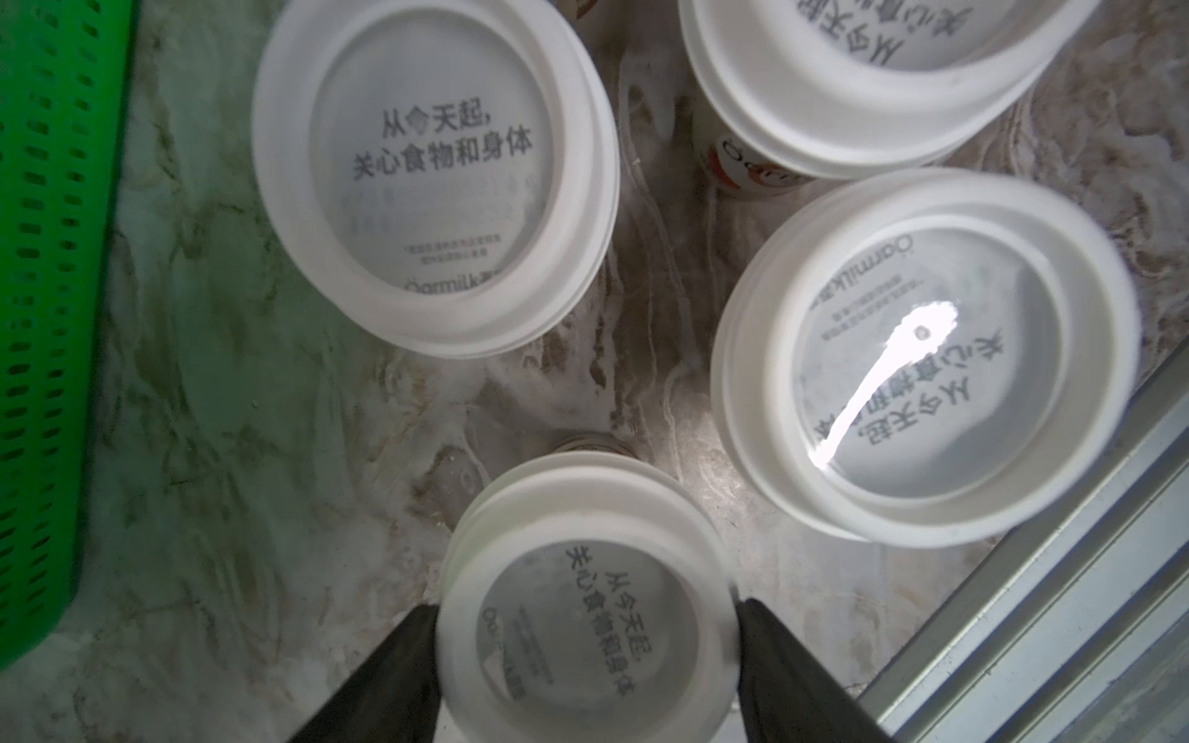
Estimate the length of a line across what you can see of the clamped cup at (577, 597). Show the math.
Actual size ≈ 5.8 cm
Endpoints: (441, 597), (732, 597)
Apparent size = 732 − 441 = 291 px
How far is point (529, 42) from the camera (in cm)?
7.9
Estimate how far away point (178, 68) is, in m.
0.153
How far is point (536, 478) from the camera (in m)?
0.088
